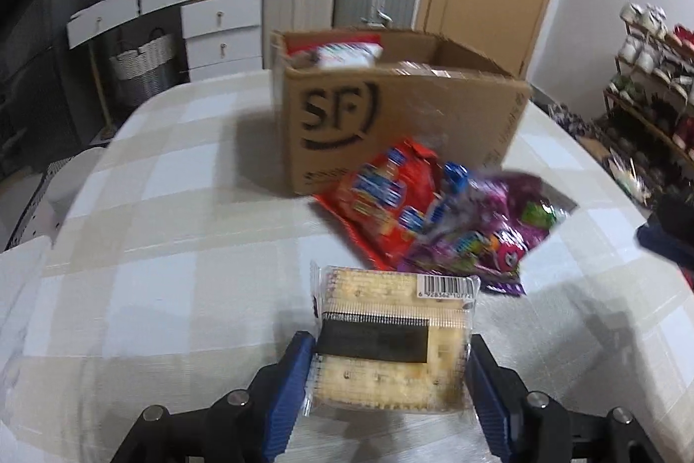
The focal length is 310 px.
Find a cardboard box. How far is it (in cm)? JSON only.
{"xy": [462, 107], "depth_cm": 21.7}
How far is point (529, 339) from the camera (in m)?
0.19
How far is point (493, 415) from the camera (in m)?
0.08
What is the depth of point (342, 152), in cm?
22.0
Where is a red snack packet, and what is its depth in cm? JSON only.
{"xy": [382, 202], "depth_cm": 20.3}
